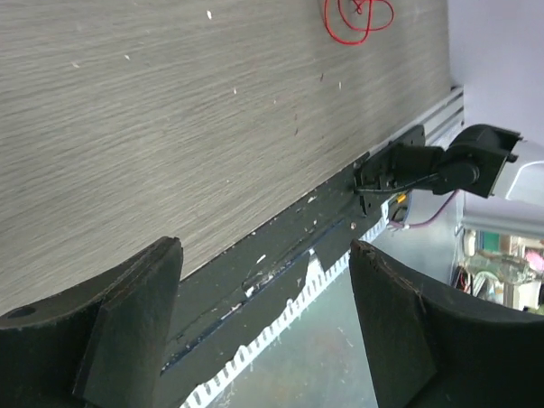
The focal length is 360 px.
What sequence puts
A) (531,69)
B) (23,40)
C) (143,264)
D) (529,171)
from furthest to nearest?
1. (531,69)
2. (529,171)
3. (23,40)
4. (143,264)

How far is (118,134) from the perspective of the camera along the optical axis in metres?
0.240

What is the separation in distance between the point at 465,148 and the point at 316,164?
181mm

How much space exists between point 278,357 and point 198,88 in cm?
29.3

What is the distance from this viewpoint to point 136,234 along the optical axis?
0.847 ft

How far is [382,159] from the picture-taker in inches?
19.07

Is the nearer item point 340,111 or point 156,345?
point 156,345

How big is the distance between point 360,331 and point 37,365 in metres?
0.524

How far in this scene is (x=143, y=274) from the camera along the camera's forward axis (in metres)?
0.102

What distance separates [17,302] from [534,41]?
770mm

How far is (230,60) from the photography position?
0.297m

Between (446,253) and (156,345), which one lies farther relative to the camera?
(446,253)

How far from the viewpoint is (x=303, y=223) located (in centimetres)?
39.6

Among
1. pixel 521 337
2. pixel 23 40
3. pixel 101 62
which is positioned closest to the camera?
pixel 521 337

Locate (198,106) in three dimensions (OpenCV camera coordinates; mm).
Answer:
(-58, -78, 281)

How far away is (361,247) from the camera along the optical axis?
12.8 centimetres

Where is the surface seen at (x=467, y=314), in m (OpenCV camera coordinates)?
(0.037, 0.021, 0.067)

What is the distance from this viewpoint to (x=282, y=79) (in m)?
0.344

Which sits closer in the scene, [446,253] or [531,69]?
[531,69]

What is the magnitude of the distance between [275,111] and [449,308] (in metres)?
0.294

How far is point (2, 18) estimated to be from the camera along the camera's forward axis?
18.8 cm

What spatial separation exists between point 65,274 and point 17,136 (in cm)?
8.9

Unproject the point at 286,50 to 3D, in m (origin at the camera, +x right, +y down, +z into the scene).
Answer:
(0.014, -0.150, 0.342)
